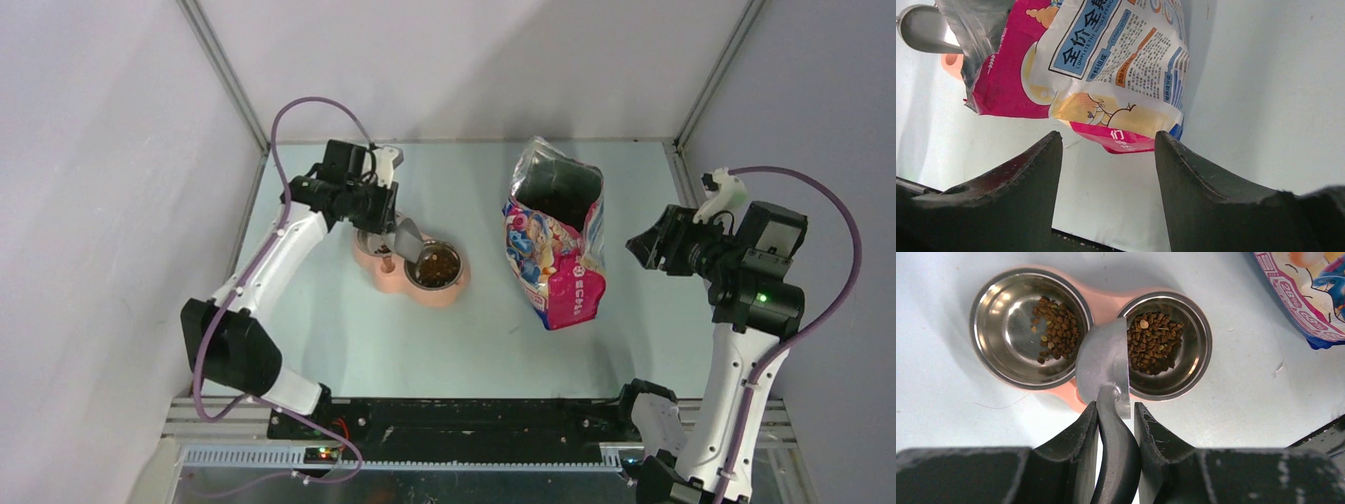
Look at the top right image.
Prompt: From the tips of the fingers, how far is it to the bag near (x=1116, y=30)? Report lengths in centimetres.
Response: 11.5 cm from the fingertips.

